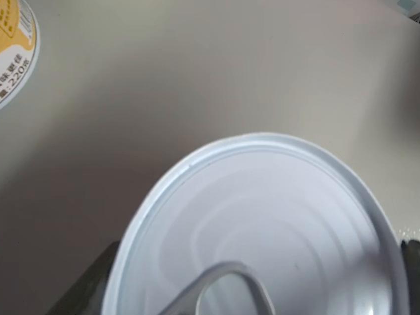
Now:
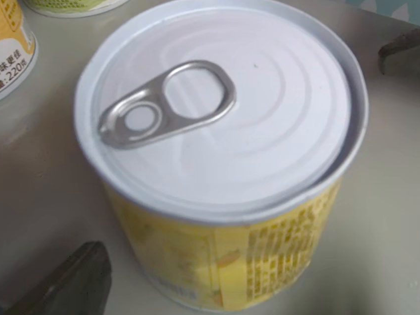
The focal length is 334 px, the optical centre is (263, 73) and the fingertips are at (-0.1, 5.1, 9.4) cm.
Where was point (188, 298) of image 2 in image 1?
out of view
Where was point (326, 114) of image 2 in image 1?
out of view
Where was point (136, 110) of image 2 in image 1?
out of view
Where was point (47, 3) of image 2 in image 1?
out of view
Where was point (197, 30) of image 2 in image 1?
[232, 193]
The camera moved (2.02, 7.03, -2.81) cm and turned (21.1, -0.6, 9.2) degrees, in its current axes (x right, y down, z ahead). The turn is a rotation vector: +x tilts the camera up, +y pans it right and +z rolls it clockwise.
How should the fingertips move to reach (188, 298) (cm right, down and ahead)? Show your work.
Same point in image 1: out of view, so can't triangulate
Depth ≈ 9.8 cm
Right of the camera ≈ -2.2 cm
Down from the camera ≈ 6.2 cm
From the fingertips = (right, down, depth) - fingertips = (-2.2, 6.2, 9.8) - (-0.1, 5.1, 9.4) = (-2.1, 1.1, 0.4) cm
Between the fingers? maybe
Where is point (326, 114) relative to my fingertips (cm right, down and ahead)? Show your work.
Same point in image 1: out of view, so can't triangulate
Depth ≈ 8.7 cm
Right of the camera = (x - centre x) × depth / focal length = (326 - 263) × 8.7 / 334 = 1.6 cm
Down from the camera = (y - centre y) × depth / focal length = (114 - 73) × 8.7 / 334 = 1.1 cm
From the fingertips = (right, down, depth) - fingertips = (1.6, 1.1, 8.7) - (-0.1, 5.1, 9.4) = (1.7, -4.0, -0.7) cm
Between the fingers? no
